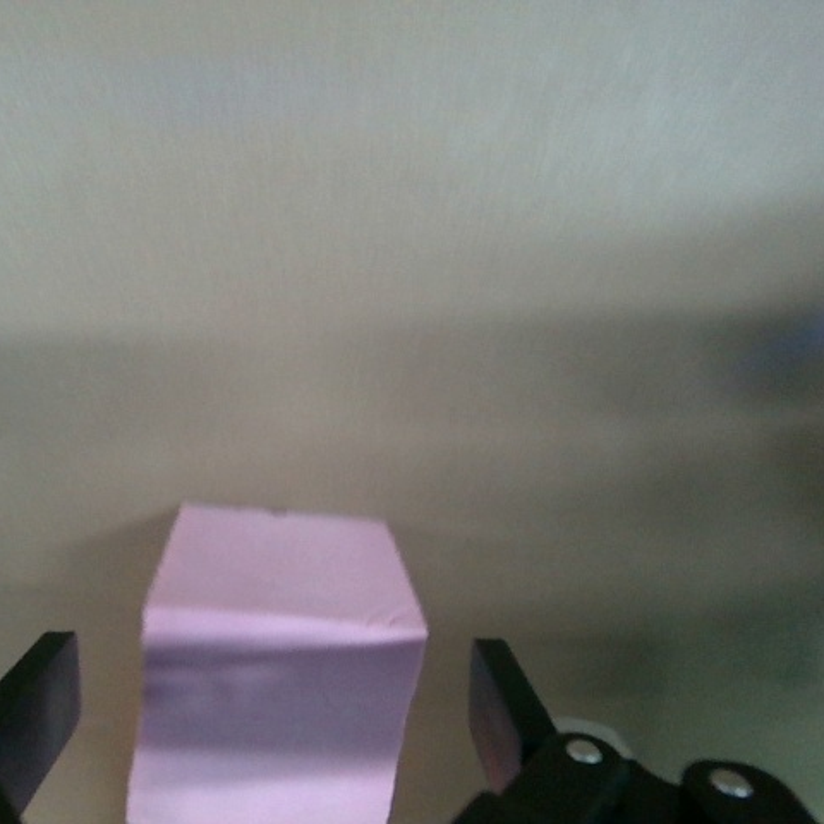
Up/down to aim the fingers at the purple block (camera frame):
Up
